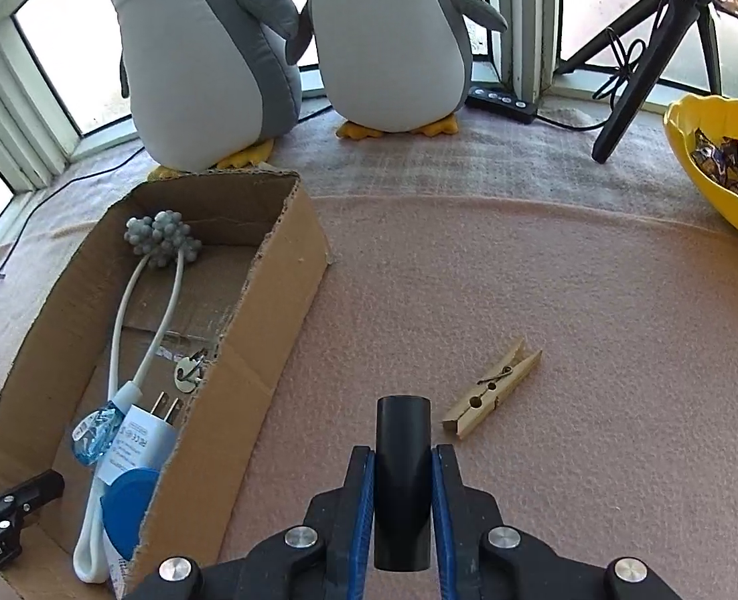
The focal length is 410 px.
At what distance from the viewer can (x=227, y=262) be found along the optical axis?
0.273 meters

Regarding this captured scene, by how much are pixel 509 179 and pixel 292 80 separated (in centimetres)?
21.3

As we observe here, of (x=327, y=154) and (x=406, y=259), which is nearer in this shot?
(x=406, y=259)

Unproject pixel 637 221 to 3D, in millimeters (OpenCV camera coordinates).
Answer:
(178, -58, 235)

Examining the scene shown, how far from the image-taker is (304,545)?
71mm

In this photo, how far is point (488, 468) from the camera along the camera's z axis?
6.66 inches

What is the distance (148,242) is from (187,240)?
0.096ft

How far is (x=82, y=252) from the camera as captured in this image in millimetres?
243

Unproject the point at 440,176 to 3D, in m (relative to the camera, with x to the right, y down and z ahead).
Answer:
(0.051, -0.092, 0.295)

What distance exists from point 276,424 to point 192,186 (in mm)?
162

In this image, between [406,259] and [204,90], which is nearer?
[406,259]

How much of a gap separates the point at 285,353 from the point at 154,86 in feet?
0.926

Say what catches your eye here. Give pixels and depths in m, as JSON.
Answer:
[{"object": "black tripod", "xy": [635, 94], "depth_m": 0.234}, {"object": "wooden clothespin", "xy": [494, 389], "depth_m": 0.179}, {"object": "black cylinder", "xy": [404, 503], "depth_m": 0.102}, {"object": "yellow bowl", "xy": [728, 201], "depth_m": 0.180}]

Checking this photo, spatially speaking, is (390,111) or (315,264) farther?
(390,111)

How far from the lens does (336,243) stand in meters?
0.269

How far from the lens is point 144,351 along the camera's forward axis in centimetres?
24.6

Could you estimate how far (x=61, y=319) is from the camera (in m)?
0.228

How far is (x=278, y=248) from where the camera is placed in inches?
7.52
